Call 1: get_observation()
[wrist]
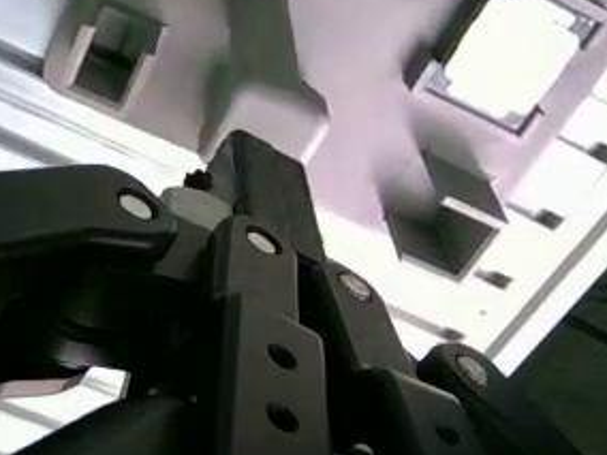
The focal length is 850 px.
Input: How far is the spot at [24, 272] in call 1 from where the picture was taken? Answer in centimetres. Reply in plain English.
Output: About 10.0 cm.
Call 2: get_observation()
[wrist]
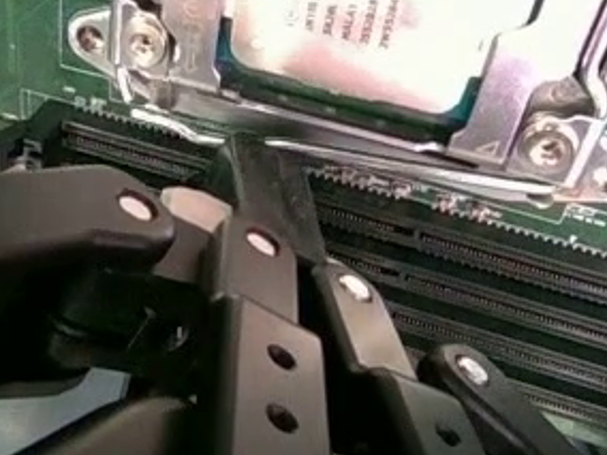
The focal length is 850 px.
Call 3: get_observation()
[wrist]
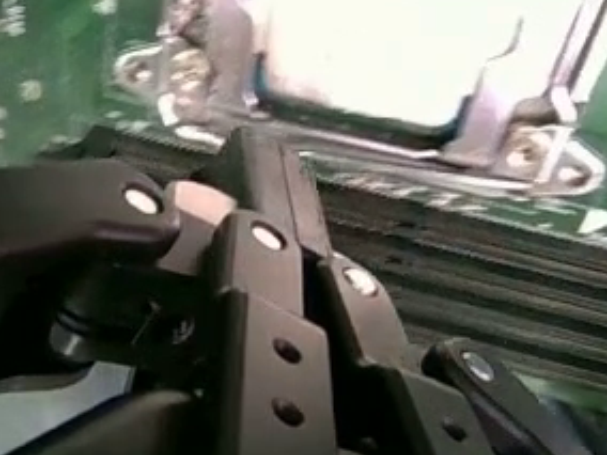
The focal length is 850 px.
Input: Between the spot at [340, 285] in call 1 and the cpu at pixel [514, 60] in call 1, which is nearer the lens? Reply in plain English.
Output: The spot at [340, 285] in call 1 is the nearer one.
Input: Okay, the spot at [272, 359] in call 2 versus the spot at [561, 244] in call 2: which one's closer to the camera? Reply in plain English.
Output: The spot at [272, 359] in call 2 is closer to the camera.
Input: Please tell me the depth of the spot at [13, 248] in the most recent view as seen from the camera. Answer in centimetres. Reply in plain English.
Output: Roughly 9.2 cm from the viewpoint.
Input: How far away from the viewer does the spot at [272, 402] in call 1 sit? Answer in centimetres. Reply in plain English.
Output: About 8.8 cm.
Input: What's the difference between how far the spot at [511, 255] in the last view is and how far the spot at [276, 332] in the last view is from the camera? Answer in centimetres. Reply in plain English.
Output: That's about 9.8 cm.
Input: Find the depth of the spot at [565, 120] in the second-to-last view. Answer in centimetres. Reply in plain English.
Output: 13.9 cm from the camera.
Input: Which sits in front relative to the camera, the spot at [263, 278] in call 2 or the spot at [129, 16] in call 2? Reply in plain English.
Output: Closer: the spot at [263, 278] in call 2
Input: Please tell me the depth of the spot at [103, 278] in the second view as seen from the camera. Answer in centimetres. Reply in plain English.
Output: About 10.6 cm from the camera.
